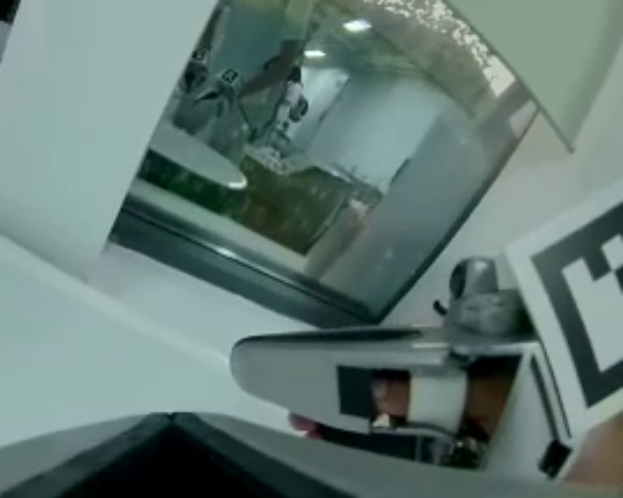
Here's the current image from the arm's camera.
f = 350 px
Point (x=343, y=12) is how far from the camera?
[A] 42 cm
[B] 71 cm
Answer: B
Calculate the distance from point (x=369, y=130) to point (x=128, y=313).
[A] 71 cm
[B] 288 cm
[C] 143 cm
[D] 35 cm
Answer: A
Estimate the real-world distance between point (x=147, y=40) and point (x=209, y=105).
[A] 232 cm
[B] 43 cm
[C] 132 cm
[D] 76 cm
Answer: B
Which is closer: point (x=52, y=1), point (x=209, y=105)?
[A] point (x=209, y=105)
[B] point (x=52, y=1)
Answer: B
